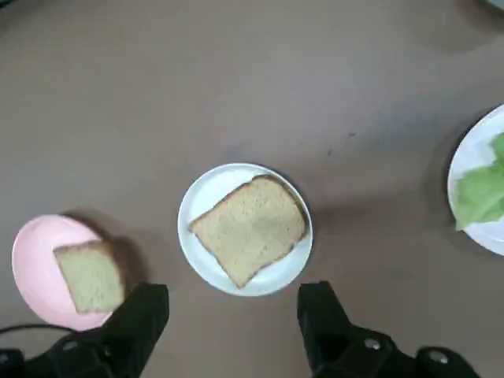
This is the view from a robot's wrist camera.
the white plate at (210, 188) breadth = 0.183 m
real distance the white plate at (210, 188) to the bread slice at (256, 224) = 0.081 m
